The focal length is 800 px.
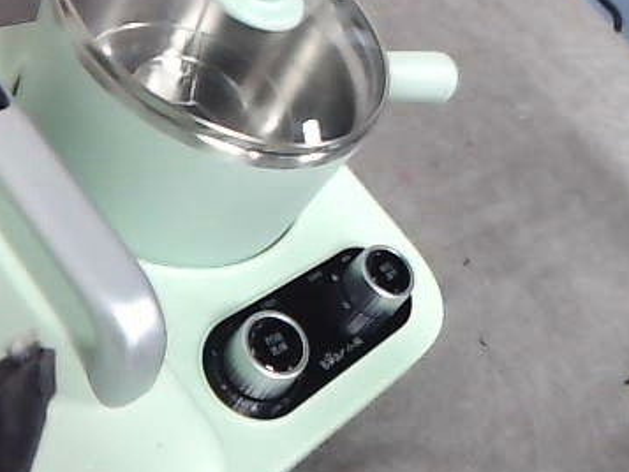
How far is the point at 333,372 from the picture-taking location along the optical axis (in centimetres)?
38.0

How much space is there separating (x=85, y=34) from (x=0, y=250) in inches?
3.44

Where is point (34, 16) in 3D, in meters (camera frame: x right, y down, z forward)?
(-0.175, -0.138, 0.501)

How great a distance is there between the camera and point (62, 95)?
0.327 metres

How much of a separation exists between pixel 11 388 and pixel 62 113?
0.780ft

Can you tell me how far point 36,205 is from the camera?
279 millimetres

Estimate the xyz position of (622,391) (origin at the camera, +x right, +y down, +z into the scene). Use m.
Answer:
(0.212, 0.107, 0.553)

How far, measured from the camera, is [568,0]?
2.956ft

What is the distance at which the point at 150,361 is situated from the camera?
0.282m

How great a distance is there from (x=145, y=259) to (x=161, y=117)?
8.8 centimetres

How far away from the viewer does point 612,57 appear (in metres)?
0.864

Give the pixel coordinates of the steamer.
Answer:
(214, 101)

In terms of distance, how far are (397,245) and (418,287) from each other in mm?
28

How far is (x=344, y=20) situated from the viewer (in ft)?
1.294

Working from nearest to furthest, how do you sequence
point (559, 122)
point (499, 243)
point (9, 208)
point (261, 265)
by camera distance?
point (9, 208) < point (261, 265) < point (499, 243) < point (559, 122)

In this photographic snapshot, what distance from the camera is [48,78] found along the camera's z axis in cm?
33.2

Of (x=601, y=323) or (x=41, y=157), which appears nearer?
(x=41, y=157)

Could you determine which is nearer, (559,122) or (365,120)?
(365,120)
